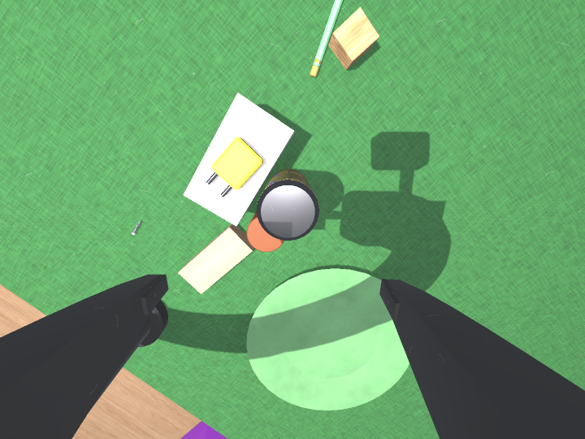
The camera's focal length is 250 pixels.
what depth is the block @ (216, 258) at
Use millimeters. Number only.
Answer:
342
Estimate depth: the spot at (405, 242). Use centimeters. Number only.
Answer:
36.3
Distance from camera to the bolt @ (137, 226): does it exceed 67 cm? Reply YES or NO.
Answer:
NO
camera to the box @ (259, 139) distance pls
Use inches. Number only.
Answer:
10.2
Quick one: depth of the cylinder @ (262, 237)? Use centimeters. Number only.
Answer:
28.8
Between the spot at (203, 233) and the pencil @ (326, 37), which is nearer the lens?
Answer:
pencil @ (326, 37)
